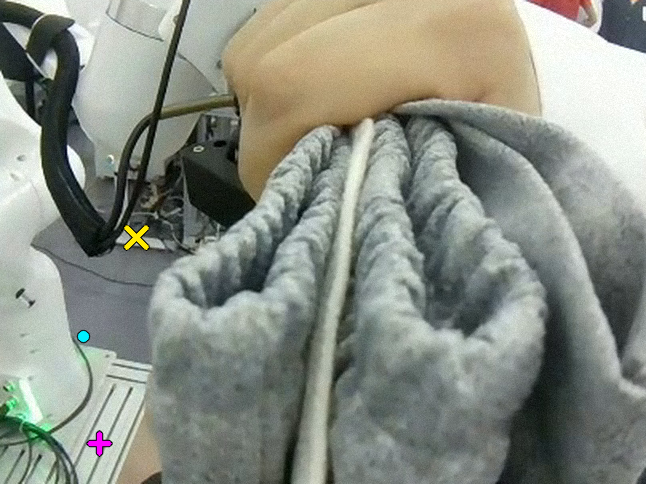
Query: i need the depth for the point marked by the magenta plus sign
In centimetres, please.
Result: ~76.9 cm
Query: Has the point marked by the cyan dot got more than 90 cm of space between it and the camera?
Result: Yes
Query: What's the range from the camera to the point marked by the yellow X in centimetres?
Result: ~257.3 cm
